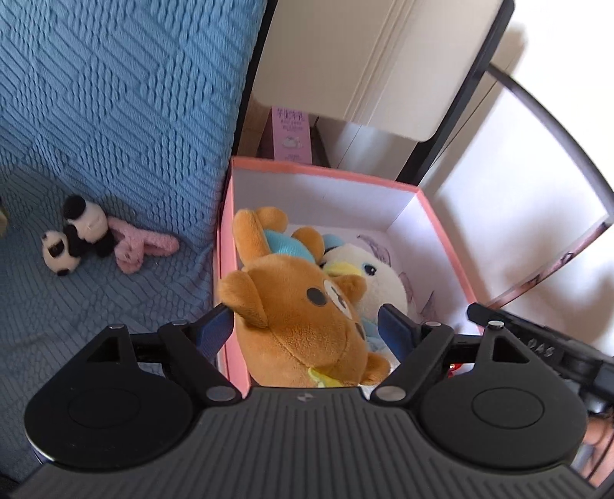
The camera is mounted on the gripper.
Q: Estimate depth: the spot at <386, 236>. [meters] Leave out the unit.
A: 0.486
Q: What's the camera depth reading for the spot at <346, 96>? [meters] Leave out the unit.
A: 0.353
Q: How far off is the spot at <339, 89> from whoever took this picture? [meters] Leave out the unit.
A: 0.342
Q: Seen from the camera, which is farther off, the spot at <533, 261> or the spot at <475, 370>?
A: spot at <533, 261>
